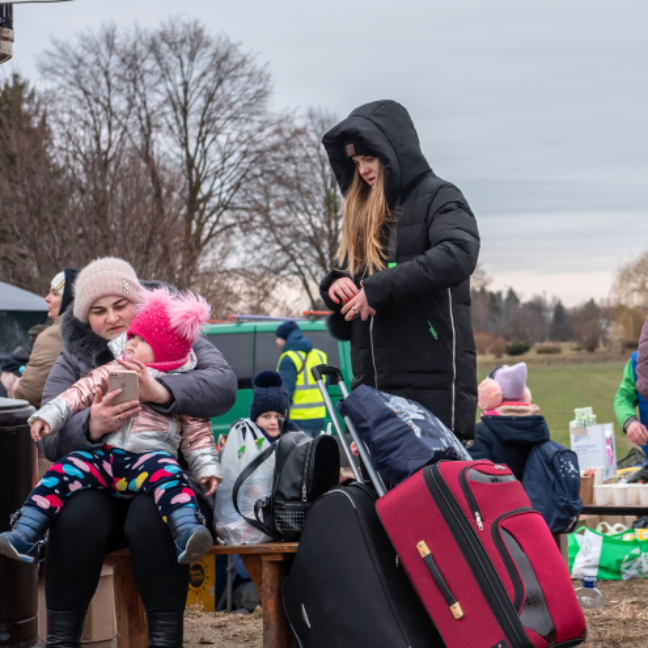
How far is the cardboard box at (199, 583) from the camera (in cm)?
614.1
